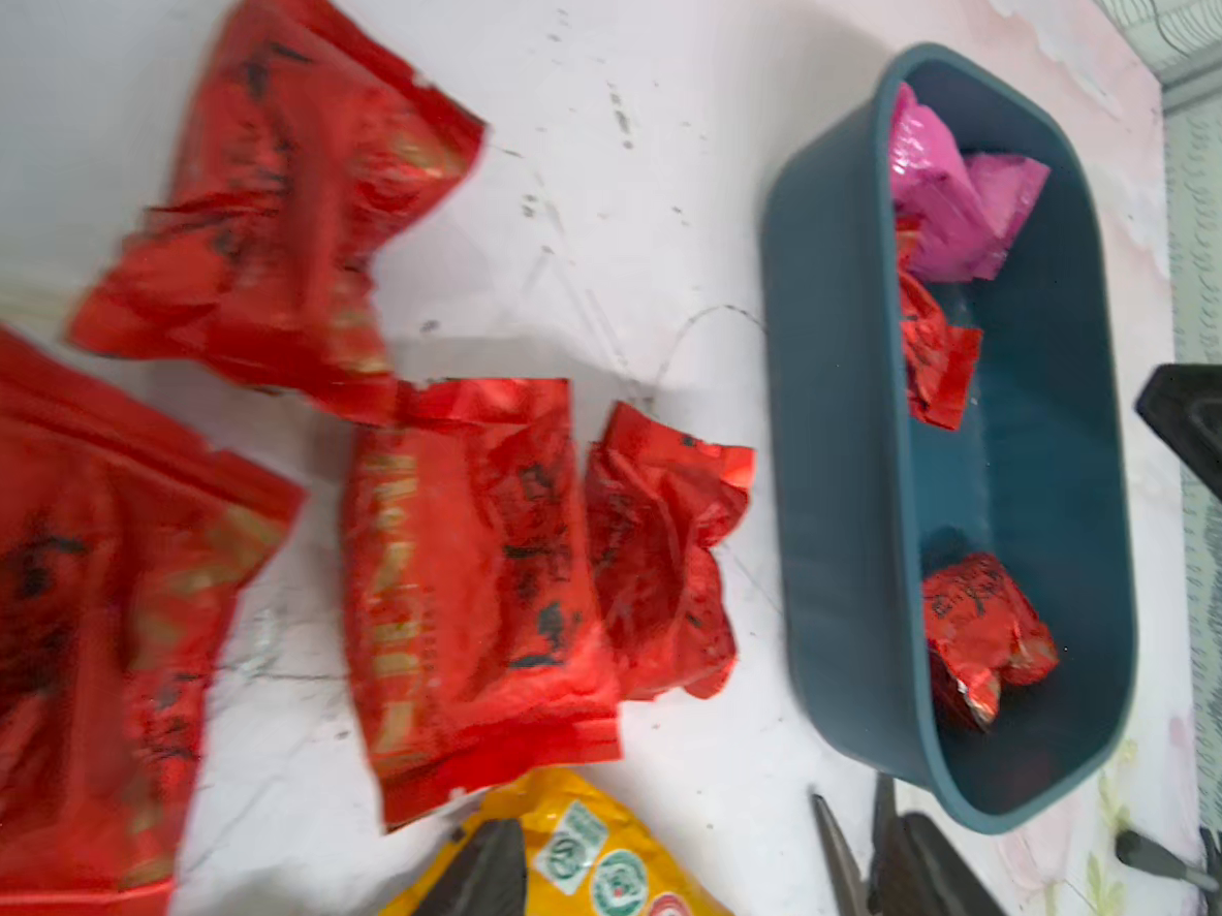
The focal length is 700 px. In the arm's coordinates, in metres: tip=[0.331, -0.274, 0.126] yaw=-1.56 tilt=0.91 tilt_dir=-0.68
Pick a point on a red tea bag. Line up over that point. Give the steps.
Red tea bag: pixel (665, 485)
Going straight down, the gripper lands at: (488, 762)
Offset right in the picture ≈ 0.045 m
Offset up in the picture ≈ 0.061 m
Picture right, in the arm's axes = (cos(yaw), sin(yaw)) = (cos(-1.56), sin(-1.56)) = (0.011, -1.000)
Picture up, in the arm's axes = (-sin(yaw), cos(yaw)) = (1.000, 0.011)
Move = offset right × picture right + offset up × picture up = 0.045 × (0.011, -1.000) + 0.061 × (1.000, 0.011) = (0.061, -0.044) m
New position = tip + move = (0.331, -0.274) + (0.061, -0.044) = (0.392, -0.318) m
Length of the move = √(0.061² + (-0.044)²) = 0.075 m
Already lined up (within 0.02 m)? 0.075 ≥ 0.02, so no
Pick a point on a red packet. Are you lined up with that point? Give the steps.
Red packet: pixel (479, 657)
Going straight down, the gripper lands at: (488, 762)
Offset right in the picture ≈ -0.005 m
Offset up in the picture ≈ 0.021 m
Picture right, in the arm's axes = (cos(yaw), sin(yaw)) = (cos(-1.56), sin(-1.56)) = (0.011, -1.000)
Picture up, in the arm's axes = (-sin(yaw), cos(yaw)) = (1.000, 0.011)
Move = offset right × picture right + offset up × picture up = -0.005 × (0.011, -1.000) + 0.021 × (1.000, 0.011) = (0.021, 0.005) m
New position = tip + move = (0.331, -0.274) + (0.021, 0.005) = (0.352, -0.269) m
Length of the move = √(0.021² + 0.005²) = 0.022 m
Lined up (within 0.02 m)? 0.022 ≥ 0.02, so no
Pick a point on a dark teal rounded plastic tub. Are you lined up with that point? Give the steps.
Dark teal rounded plastic tub: pixel (899, 494)
Going straight down, the gripper lands at: (488, 762)
Offset right in the picture ≈ 0.109 m
Offset up in the picture ≈ 0.062 m
Picture right, in the arm's axes = (cos(yaw), sin(yaw)) = (cos(-1.56), sin(-1.56)) = (0.011, -1.000)
Picture up, in the arm's axes = (-sin(yaw), cos(yaw)) = (1.000, 0.011)
Move = offset right × picture right + offset up × picture up = 0.109 × (0.011, -1.000) + 0.062 × (1.000, 0.011) = (0.063, -0.108) m
New position = tip + move = (0.331, -0.274) + (0.063, -0.108) = (0.394, -0.382) m
Length of the move = √(0.063² + (-0.108)²) = 0.125 m
Lined up (within 0.02 m)? 0.125 ≥ 0.02, so no
